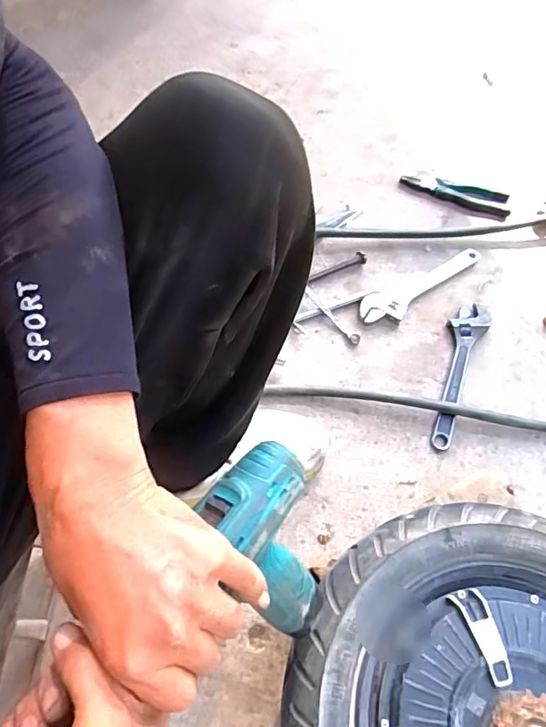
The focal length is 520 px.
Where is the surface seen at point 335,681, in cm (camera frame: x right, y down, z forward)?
(5.3, 26.7, 43.2)

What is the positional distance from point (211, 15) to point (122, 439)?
1.13m

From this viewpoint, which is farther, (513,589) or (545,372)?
(545,372)

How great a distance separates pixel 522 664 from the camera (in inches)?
17.18

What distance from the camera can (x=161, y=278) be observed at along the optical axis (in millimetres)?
314

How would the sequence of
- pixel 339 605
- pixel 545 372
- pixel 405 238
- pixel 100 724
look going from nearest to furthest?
pixel 100 724
pixel 339 605
pixel 545 372
pixel 405 238

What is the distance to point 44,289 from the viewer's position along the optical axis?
0.880 feet

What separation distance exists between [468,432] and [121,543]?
1.901 ft

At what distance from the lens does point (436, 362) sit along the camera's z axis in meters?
0.77

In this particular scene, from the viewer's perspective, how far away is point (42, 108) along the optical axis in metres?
0.28

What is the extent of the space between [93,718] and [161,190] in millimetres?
281

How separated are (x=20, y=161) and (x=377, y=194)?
0.75 m

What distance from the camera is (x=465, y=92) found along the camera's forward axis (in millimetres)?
1235

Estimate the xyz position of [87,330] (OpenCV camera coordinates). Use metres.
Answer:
(-0.098, -0.017, 0.273)

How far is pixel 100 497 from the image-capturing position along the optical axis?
0.26 m

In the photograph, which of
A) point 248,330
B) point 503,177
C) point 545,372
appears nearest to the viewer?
point 248,330

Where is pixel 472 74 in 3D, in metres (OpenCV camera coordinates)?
(0.460, -0.667, 1.190)

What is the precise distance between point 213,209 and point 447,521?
37.4 cm

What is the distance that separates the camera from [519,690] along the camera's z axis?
0.42m

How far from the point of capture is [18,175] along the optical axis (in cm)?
26.6

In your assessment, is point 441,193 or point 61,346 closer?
point 61,346

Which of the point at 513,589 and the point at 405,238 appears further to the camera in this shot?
the point at 405,238

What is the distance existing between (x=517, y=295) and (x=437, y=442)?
297 mm
